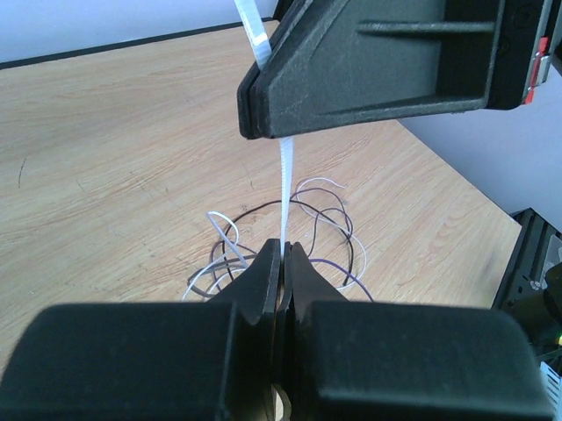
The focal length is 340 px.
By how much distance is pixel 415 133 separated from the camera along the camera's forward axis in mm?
796

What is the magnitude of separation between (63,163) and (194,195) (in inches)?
6.15

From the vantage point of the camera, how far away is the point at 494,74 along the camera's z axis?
10.9 centimetres

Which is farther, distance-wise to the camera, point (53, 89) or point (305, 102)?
point (53, 89)

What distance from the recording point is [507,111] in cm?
66.9

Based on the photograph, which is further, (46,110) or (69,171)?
(46,110)

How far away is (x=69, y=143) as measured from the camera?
1.388 feet

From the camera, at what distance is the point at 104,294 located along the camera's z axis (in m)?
0.340

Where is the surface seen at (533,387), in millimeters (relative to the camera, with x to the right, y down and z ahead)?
(22, 15, 29)

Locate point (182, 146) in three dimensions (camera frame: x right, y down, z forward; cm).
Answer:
(-14.0, -9.1, 48.4)

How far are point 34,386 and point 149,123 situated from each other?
507mm

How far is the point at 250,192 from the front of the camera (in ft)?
1.581

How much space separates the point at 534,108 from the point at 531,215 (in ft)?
0.719

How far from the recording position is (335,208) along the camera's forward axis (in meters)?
0.523

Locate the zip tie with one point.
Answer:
(285, 188)

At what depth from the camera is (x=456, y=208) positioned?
633 mm

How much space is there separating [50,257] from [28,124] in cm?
18.7

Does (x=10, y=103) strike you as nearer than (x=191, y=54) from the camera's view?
Yes
